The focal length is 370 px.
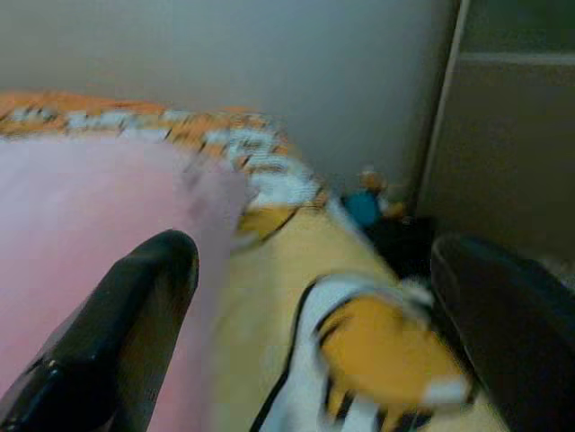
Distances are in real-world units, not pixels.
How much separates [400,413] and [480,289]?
0.595ft

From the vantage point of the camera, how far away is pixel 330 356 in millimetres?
256

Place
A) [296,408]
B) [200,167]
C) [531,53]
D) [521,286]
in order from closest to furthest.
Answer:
[521,286] < [296,408] < [200,167] < [531,53]

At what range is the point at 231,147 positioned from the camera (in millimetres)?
758

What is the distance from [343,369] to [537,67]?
914mm

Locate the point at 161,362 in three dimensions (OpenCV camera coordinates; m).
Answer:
(-0.027, 0.032, 0.078)

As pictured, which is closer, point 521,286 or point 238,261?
point 521,286

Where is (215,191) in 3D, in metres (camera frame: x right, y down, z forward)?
(-0.060, -0.018, 0.302)

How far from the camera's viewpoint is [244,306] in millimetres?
290

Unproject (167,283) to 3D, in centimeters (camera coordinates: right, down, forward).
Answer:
(-2.7, 1.5, 8.2)

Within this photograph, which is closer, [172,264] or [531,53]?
[172,264]

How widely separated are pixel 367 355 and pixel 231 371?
97 millimetres

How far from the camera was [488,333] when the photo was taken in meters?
0.080

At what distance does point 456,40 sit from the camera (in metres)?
1.085

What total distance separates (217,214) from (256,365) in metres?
0.114

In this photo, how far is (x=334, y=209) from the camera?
550 millimetres

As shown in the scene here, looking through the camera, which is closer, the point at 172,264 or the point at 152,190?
the point at 172,264

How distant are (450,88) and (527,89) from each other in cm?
28.2

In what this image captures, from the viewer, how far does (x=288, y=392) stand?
0.761ft

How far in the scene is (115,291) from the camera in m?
0.068

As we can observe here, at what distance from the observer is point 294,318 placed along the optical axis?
290 millimetres

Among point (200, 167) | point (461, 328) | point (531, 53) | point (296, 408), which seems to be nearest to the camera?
point (461, 328)

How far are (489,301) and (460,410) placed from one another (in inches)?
8.32
